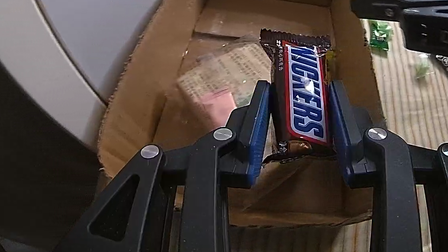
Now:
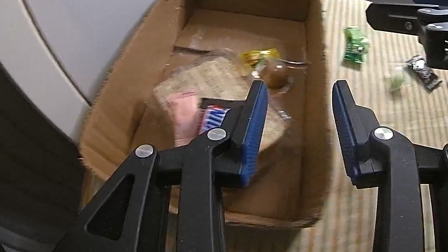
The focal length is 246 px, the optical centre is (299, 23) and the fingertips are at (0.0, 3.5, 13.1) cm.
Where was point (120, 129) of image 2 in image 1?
[140, 126]
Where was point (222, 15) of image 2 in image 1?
out of view
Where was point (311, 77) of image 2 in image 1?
[341, 65]
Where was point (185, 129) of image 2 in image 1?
[217, 122]
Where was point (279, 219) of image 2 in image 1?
[321, 215]
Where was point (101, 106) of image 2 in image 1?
[119, 102]
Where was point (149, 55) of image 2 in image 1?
[167, 42]
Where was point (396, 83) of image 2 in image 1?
[421, 70]
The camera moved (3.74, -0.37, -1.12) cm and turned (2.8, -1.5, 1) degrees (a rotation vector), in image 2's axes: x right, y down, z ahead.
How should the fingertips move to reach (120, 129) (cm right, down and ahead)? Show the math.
Same point in image 1: (140, 126)
Lens distortion: too large to triangulate
Depth ~ 14.9 cm
Right of the camera ~ -14.7 cm
Down from the camera ~ 8.7 cm
From the fingertips = (right, down, depth) - fingertips = (-14.7, 8.7, 14.9) - (0.0, 3.5, 13.1) = (-14.7, 5.2, 1.8) cm
Would closing now pinch that exact spot? no
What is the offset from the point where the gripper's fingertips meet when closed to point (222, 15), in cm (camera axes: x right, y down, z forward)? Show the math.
Same point in image 1: out of view, so can't triangulate
Depth ~ 30.8 cm
Right of the camera ~ -10.0 cm
Down from the camera ~ -1.1 cm
From the fingertips = (right, down, depth) - fingertips = (-10.0, -1.1, 30.8) - (0.0, 3.5, 13.1) = (-10.0, -4.6, 17.7) cm
Would closing now pinch that exact spot? no
